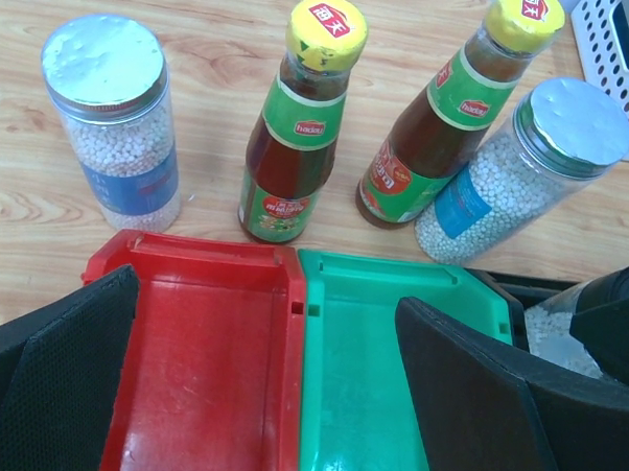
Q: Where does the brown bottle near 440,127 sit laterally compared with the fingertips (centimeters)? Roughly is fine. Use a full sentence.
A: To be in line with the brown bottle near 440,127, the fingertips should slide 10 cm to the right.
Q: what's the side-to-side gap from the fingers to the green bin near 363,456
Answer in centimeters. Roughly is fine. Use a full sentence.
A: The sideways correction needed to align the end effector with the green bin near 363,456 is 6 cm to the right.
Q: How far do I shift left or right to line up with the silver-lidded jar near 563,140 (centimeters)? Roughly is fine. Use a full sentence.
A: Relative to the jaws, the side-to-side position of the silver-lidded jar near 563,140 is 15 cm to the right.
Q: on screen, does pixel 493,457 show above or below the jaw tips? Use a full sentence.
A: Pixel 493,457 appears below the jaw tips in the camera image.
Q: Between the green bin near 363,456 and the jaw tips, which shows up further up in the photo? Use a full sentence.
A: In the photo, the jaw tips appear further up.
